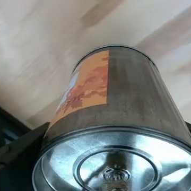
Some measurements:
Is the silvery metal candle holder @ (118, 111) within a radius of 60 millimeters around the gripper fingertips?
Yes.
